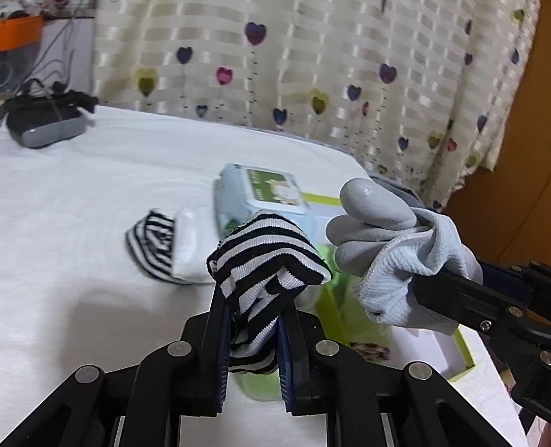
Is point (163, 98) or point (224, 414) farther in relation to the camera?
point (163, 98)

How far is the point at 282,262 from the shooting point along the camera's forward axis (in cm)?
10.1

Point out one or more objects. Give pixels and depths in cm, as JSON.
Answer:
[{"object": "black-and-white striped sock", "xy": [269, 266], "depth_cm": 10.0}, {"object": "glove", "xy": [400, 251], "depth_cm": 11.4}, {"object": "white table", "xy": [6, 271], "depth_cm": 20.4}]

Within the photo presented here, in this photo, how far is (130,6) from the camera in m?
0.471

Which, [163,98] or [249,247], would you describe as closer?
[249,247]

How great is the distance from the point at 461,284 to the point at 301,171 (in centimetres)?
44.5

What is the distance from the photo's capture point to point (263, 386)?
19.2 centimetres

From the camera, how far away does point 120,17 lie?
47.4cm

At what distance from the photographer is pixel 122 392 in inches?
2.52

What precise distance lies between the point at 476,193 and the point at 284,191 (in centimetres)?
98.5

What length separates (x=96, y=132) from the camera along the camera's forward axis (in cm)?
44.8

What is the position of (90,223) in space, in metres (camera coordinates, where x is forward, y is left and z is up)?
(0.292, 0.204, -0.002)

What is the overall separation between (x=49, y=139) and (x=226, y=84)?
1.590ft

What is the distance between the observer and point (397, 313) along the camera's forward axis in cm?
12.8

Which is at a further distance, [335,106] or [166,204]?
[335,106]

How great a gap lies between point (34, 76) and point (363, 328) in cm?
95.2

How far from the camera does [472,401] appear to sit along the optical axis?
0.243 meters

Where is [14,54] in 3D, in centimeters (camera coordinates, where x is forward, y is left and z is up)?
(45.8, 65.3, 42.6)
